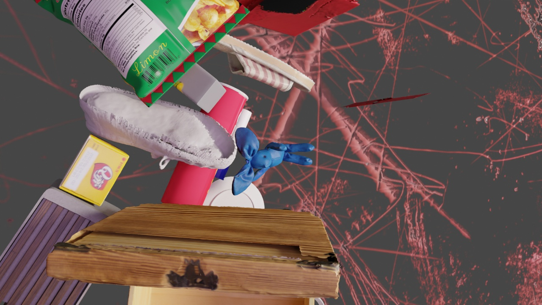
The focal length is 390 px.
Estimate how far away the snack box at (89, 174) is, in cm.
58.1
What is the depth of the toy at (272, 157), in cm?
70.6
